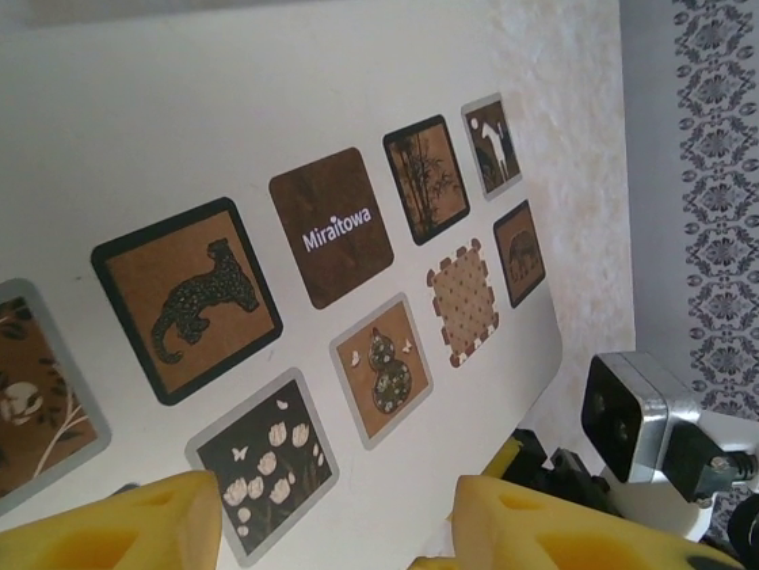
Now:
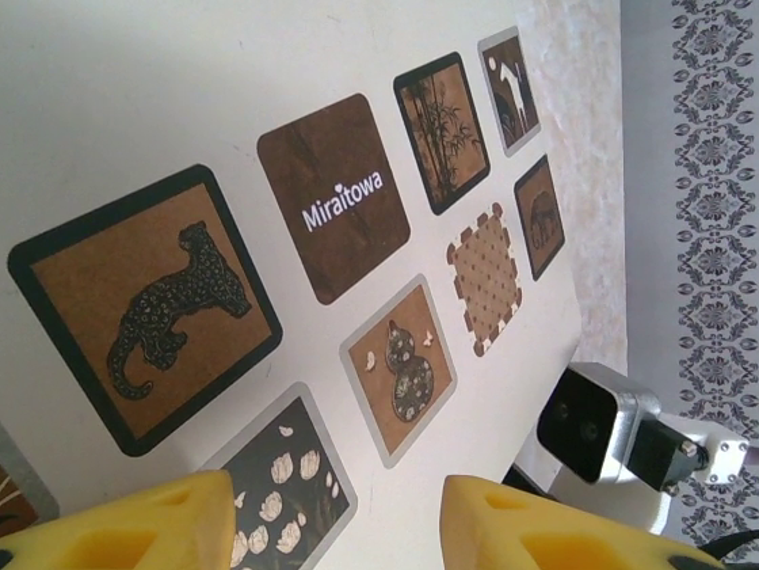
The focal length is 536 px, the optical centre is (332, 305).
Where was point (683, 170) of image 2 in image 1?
[689, 163]
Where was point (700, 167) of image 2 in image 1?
[705, 160]
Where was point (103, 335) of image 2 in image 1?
moved
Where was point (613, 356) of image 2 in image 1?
[621, 347]
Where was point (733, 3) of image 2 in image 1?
out of view
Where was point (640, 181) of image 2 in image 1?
[646, 175]
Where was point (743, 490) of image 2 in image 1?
hidden
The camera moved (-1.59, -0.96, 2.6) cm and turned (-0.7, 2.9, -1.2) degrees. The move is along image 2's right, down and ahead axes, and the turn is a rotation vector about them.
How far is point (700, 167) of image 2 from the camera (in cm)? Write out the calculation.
Match in image 1: (705, 160)
Lens distortion: small
Corrected for the turn = (705, 160) rotated by (0.7, -2.9, 1.2) degrees = (670, 165)
Parallax in x = 670 − 700 = -30 px
Pixels from centre = 670 − 332 = 338 px
Depth = (focal length × move right − pixels from centre × move ahead) ÷ parallax = (536 × (-1.59) − 338 × 2.6) ÷ (-30) = (-852.24 − 878.8) ÷ (-30) = -1731.04 ÷ (-30) = 57.7 cm
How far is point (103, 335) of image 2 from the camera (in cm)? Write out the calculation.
Match in image 1: it moved, so can't triangulate
Estimated depth ≈ 8.4 cm
